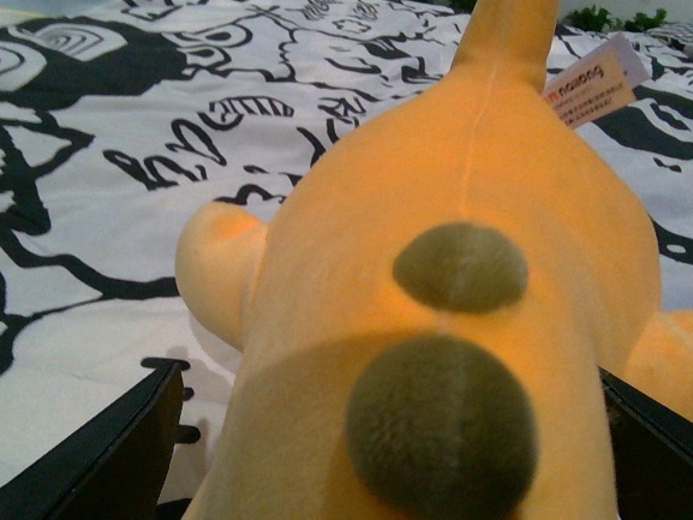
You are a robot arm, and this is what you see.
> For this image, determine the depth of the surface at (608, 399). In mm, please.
Approximately 88 mm
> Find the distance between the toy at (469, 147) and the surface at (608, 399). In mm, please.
Approximately 67 mm
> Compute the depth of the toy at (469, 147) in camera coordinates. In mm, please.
Approximately 123 mm
